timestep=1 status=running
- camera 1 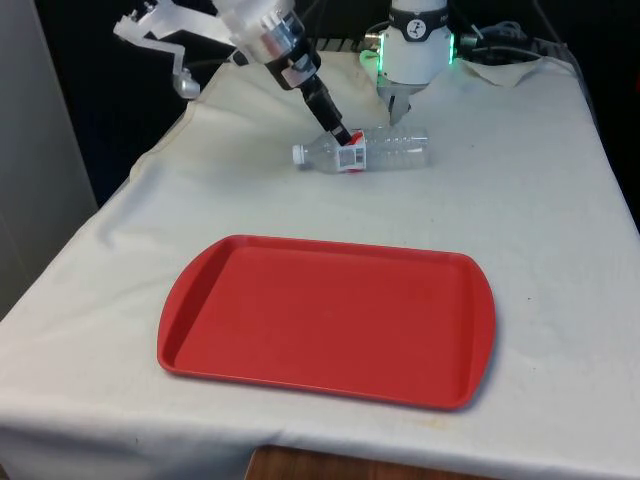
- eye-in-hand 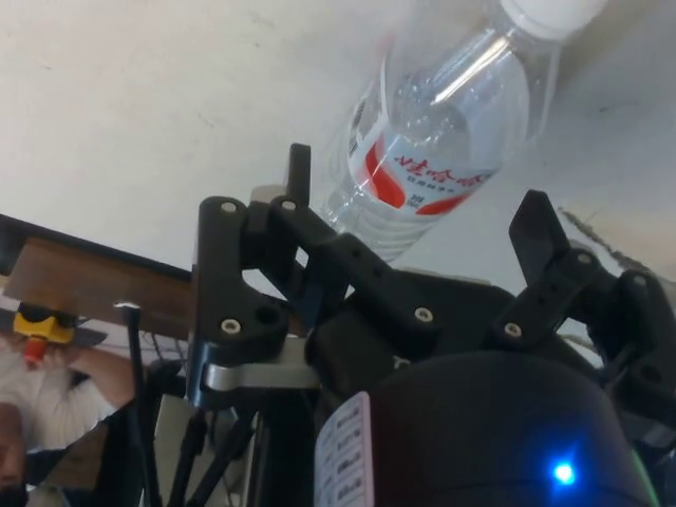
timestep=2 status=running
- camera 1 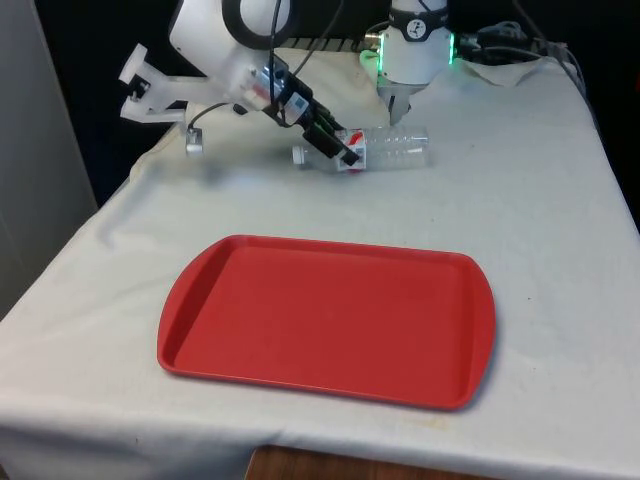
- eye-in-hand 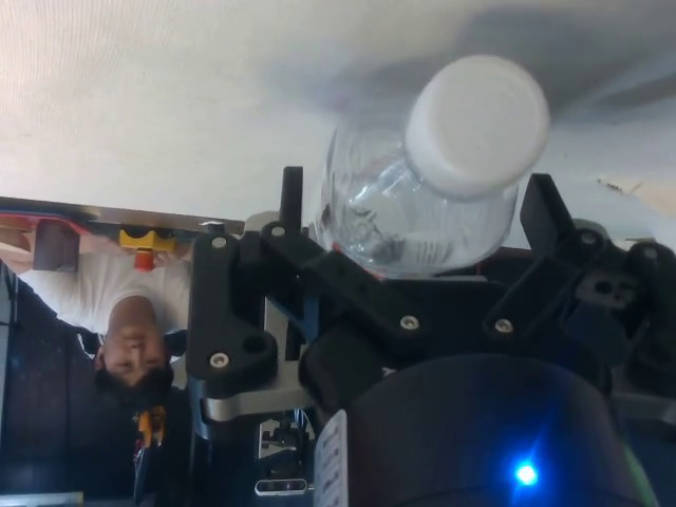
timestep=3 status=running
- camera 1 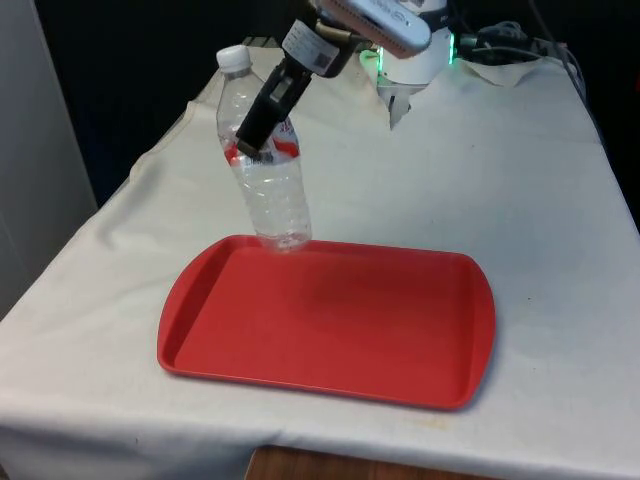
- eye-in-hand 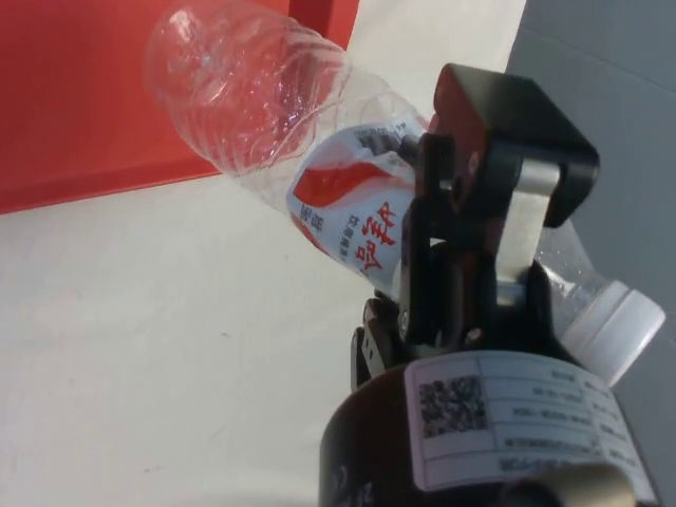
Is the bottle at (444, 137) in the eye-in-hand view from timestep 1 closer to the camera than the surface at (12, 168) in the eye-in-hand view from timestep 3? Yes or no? yes
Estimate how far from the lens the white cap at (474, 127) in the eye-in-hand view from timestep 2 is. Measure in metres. 0.151
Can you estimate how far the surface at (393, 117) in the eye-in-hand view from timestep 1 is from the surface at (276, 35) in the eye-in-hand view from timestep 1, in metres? 0.083
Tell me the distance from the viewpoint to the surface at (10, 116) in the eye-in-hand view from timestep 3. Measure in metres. 0.357
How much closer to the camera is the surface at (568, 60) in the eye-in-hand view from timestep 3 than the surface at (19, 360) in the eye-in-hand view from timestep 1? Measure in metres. 0.437
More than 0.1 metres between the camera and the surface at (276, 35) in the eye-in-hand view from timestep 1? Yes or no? yes
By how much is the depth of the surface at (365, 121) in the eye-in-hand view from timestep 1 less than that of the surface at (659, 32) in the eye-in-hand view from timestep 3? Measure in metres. 0.826
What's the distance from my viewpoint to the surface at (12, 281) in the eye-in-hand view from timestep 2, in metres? 4.172
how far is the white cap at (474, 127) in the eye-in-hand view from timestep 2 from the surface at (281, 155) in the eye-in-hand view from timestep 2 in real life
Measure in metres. 0.205
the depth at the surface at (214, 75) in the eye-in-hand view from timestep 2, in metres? 0.225
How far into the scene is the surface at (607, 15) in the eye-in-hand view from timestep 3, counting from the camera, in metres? 1.162
